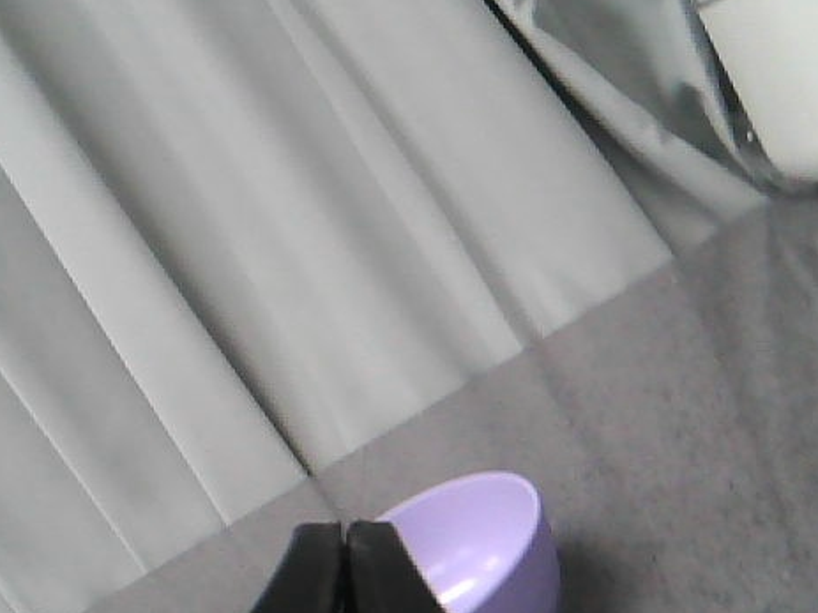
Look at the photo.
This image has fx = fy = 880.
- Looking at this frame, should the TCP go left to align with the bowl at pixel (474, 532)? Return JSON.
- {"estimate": false}
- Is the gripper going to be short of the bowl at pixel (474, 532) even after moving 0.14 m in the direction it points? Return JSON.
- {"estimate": true}
